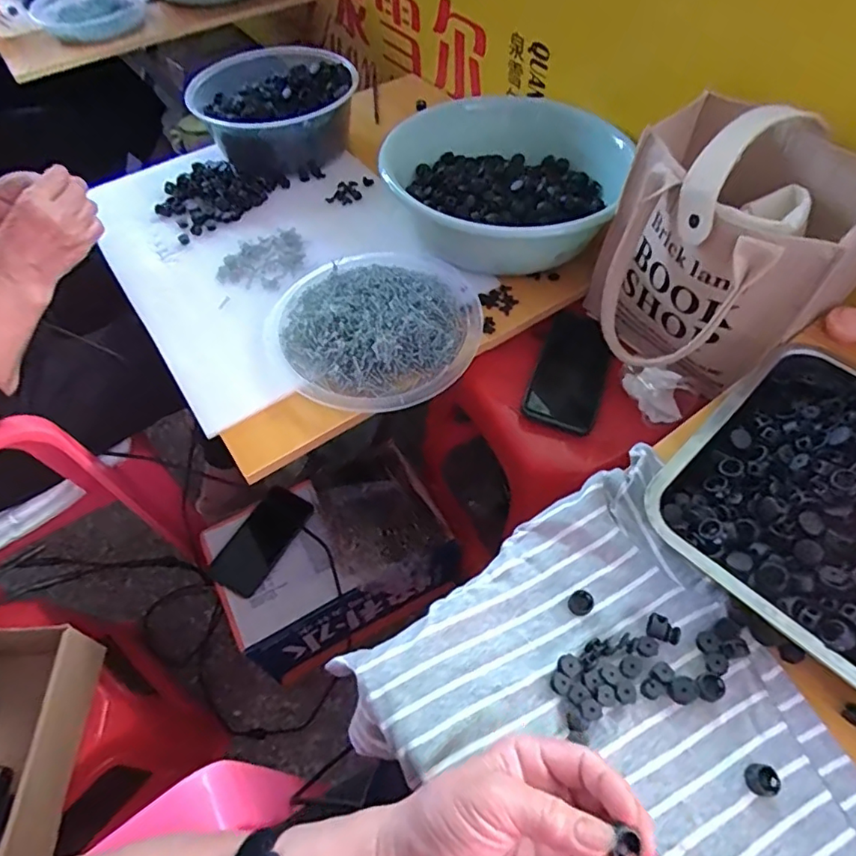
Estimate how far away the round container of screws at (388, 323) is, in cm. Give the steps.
Opposite edges: (265, 333), (482, 333)
True size ≈ 24.1 cm
Size in the image = 482 − 265 = 217 px
Focal length ≈ 560 px
Depth = focal length × true size / size in the image = 560 × 24.1 / 217 = 62.2 cm
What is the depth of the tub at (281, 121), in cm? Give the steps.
Opposite edges: (184, 95), (354, 95)
True size ≈ 24.7 cm
Size in the image = 354 − 184 = 170 px
Depth = focal length × true size / size in the image = 560 × 24.7 / 170 = 81.4 cm
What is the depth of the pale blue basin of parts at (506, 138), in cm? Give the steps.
Opposite edges: (378, 166), (631, 166)
True size ≈ 31.3 cm
Size in the image = 631 − 378 = 253 px
Depth = focal length × true size / size in the image = 560 × 31.3 / 253 = 69.3 cm
